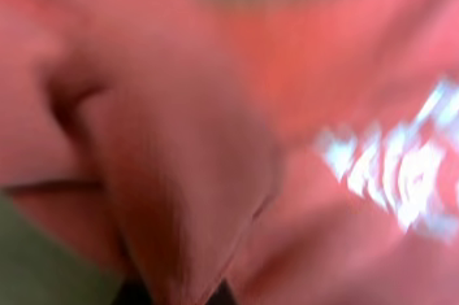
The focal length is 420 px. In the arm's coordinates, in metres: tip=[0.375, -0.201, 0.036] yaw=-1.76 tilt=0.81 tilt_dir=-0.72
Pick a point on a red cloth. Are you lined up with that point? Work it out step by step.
Red cloth: pixel (13, 48)
Where the gripper would land if lowered vertically: (113, 250)
Error right in the picture ≈ -0.035 m
Error up in the picture ≈ 0.060 m
Picture right, in the arm's axes = (cos(yaw), sin(yaw)) = (cos(-1.76), sin(-1.76)) = (-0.188, -0.982)
Picture up, in the arm's axes = (-sin(yaw), cos(yaw)) = (0.982, -0.188)
Move = error right × picture right + error up × picture up = -0.035 × (-0.188, -0.982) + 0.060 × (0.982, -0.188) = (0.066, 0.023) m
Goal = tip + move = (0.375, -0.201) + (0.066, 0.023) = (0.441, -0.178) m
Length of the move = √(0.066² + 0.023²) = 0.070 m
Lined up (within 0.02 m)? 0.070 ≥ 0.02, so no
